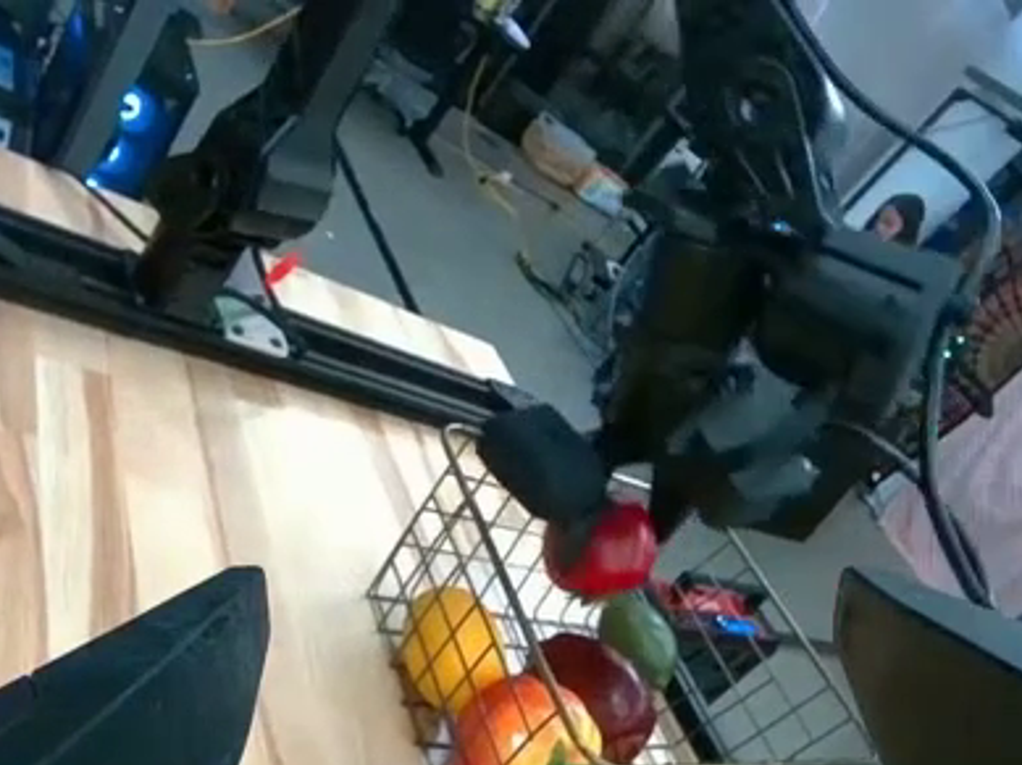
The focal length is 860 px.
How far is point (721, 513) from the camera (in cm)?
40.2
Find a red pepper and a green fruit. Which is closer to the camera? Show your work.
Red pepper: at (597, 553), depth ~ 46.9 cm
Green fruit: at (634, 629), depth ~ 62.1 cm
Compare the depths: 46.9 < 62.1
Closer to the camera: red pepper
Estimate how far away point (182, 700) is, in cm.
8.2
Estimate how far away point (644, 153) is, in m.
5.19
